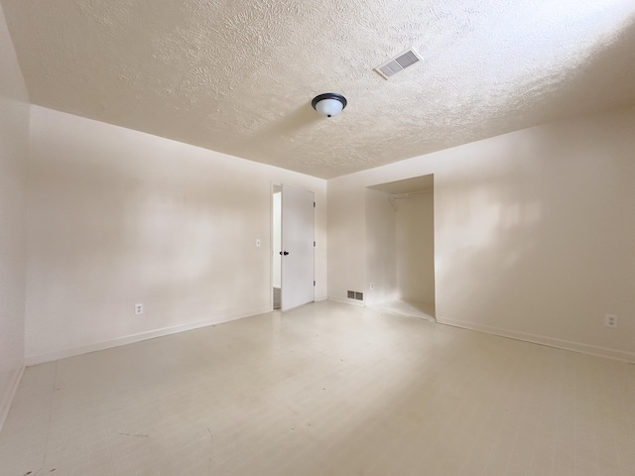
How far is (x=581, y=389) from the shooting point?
1833 mm

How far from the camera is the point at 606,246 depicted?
2.37m

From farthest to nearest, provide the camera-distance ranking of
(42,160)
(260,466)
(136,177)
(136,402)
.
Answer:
(136,177)
(42,160)
(136,402)
(260,466)

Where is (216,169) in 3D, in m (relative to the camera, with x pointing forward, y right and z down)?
(3.40, -1.39, -0.95)

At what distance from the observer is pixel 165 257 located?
2.95 m

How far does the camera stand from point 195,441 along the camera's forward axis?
1357 mm

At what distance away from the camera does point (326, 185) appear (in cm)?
494

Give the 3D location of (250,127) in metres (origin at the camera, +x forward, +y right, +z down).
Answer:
(2.65, -0.72, -1.19)

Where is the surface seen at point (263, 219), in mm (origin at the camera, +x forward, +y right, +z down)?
(3891, -855, -290)

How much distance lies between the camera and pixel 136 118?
2.46 meters

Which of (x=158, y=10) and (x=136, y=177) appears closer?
(x=158, y=10)

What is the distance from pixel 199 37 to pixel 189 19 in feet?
0.38

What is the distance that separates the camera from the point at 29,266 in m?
2.20

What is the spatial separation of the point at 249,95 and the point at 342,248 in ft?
10.1

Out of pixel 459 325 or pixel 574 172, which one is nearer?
pixel 574 172

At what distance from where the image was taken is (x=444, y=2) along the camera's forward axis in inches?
51.5

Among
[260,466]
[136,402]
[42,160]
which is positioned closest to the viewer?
[260,466]

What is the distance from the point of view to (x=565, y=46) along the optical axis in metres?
1.60

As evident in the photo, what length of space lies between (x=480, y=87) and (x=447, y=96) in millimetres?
239

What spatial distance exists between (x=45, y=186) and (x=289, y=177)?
2915 millimetres

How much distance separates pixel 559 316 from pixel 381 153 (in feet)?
9.03

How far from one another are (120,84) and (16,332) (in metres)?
2.07

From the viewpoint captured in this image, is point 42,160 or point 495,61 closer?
point 495,61
